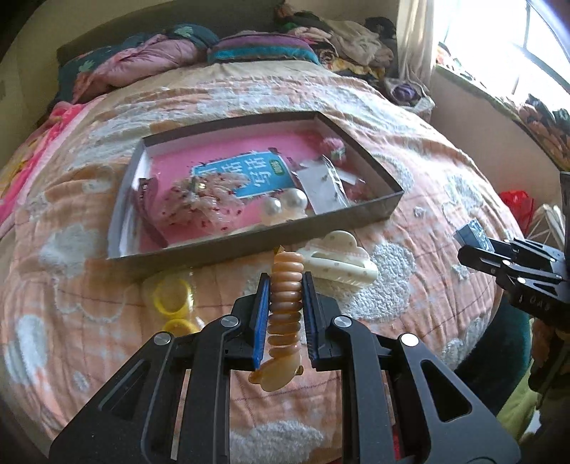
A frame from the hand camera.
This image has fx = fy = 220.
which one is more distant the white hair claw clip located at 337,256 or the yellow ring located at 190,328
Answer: white hair claw clip
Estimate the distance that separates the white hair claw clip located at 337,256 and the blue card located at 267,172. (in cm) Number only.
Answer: 14.4
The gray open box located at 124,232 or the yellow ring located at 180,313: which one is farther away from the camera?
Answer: gray open box
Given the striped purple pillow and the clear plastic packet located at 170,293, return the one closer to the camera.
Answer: clear plastic packet
